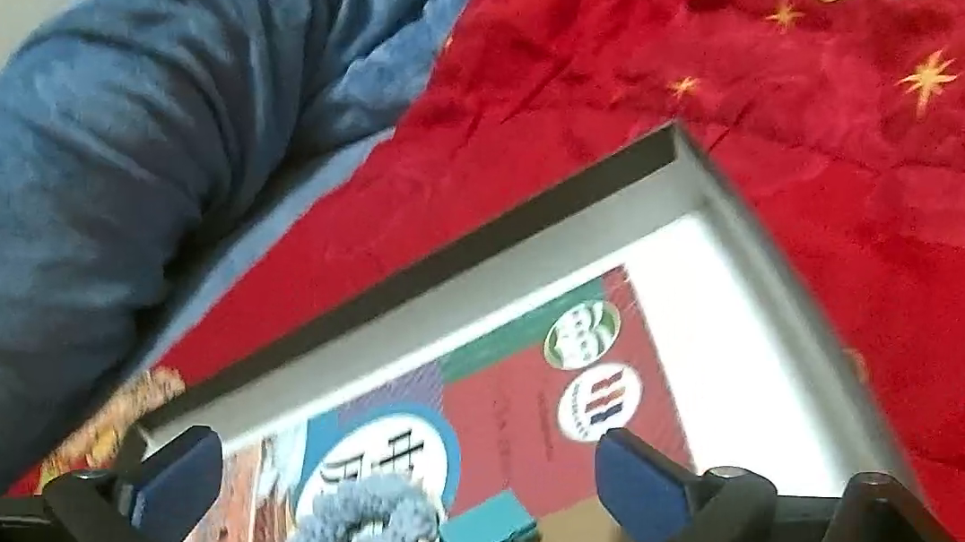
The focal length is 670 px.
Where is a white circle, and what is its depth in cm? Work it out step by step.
Pixel: (601, 398)
Endpoints: (558, 423), (639, 379)
Size in the image = √((639 - 558)² + (423 - 379)²) = 92 px
True size ≈ 3.1 cm
Depth = focal length · true size / size in the image = 670 · 3.1 / 92 = 22.6 cm
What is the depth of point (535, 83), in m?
0.465
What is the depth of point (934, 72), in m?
0.203
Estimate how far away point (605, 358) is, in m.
0.225
